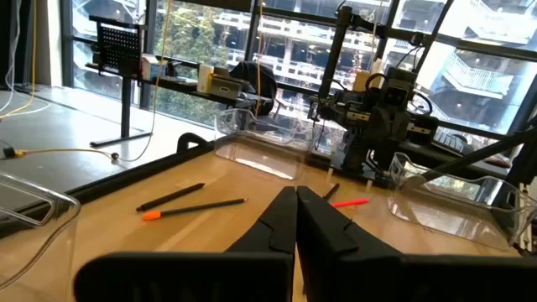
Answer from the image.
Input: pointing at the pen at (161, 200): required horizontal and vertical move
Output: Left: 19 centimetres, down: 17 centimetres
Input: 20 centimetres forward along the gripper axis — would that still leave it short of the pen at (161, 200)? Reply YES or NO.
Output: YES
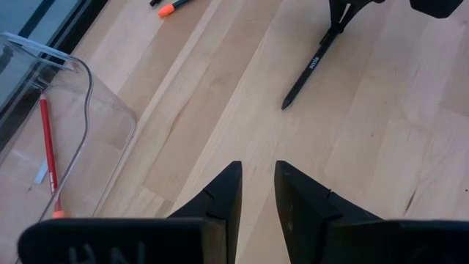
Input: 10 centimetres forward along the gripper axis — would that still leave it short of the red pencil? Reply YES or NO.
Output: YES
